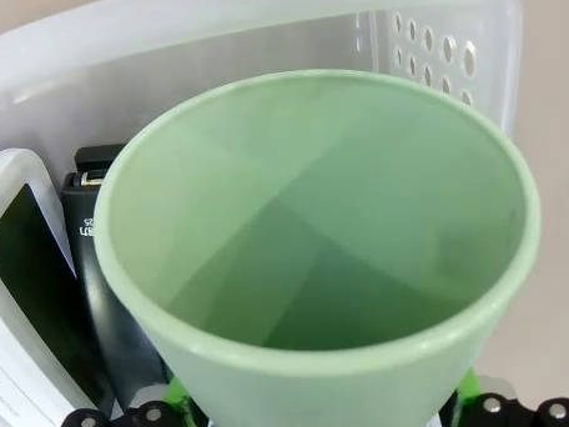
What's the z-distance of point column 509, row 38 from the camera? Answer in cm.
8.9 cm
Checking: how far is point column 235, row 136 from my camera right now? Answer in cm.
12.1 cm
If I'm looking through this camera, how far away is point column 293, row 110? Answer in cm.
12.1 cm
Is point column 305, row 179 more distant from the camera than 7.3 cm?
yes
